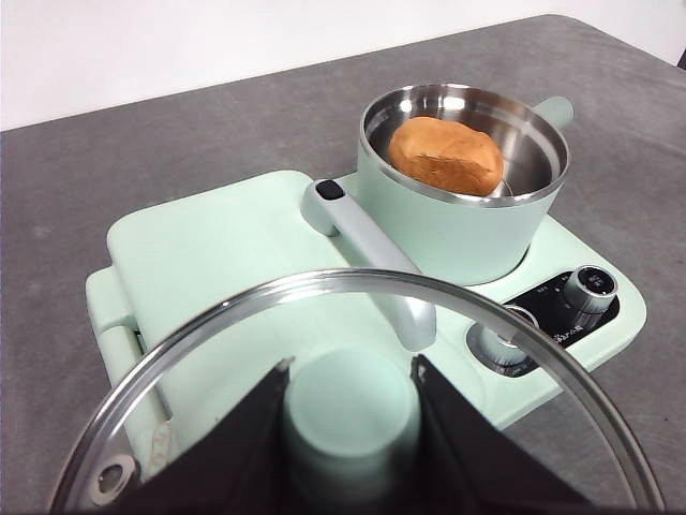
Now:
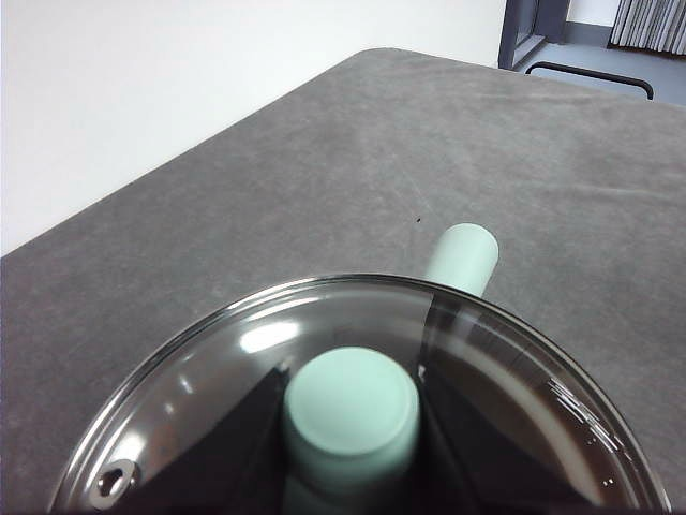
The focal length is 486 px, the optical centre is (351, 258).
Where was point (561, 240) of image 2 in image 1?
[632, 168]
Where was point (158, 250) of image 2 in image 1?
[367, 95]
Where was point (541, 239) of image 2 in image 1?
[618, 163]
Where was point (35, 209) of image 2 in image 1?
[304, 49]
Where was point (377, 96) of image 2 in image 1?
[546, 48]
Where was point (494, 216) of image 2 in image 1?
[593, 142]
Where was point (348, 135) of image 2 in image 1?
[512, 67]
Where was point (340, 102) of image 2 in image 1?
[515, 44]
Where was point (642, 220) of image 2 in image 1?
out of view
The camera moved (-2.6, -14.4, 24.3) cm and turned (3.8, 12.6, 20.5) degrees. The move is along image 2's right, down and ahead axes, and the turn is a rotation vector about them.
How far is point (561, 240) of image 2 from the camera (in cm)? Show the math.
Same point in image 1: (632, 168)
Lens distortion: small
Without the rotation = (632, 168) rotated by (-3.8, -12.6, -20.5) degrees = (465, 141)
Disparity in y = 141 − 240 = -99 px
Pixels from centre = 141 − 258 = -117 px
Depth = (focal length × move down − pixels from centre × move ahead) / disparity = (486 × (-14.4) − (-117) × 24.3) / (-99) = (-6998.4 − (-2843.1)) / (-99) = -4155.3 / (-99) = 42.0 cm
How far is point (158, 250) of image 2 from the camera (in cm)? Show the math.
Same point in image 1: (367, 95)
Lens distortion: small
Without the rotation = (367, 95) rotated by (-3.8, -12.6, -20.5) degrees = (208, 149)
Disparity in y = 149 − 250 = -101 px
Pixels from centre = 149 − 258 = -109 px
Depth = (focal length × move down − pixels from centre × move ahead) / disparity = (486 × (-14.4) − (-109) × 24.3) / (-101) = (-6998.4 − (-2648.7)) / (-101) = -4349.7 / (-101) = 43.1 cm
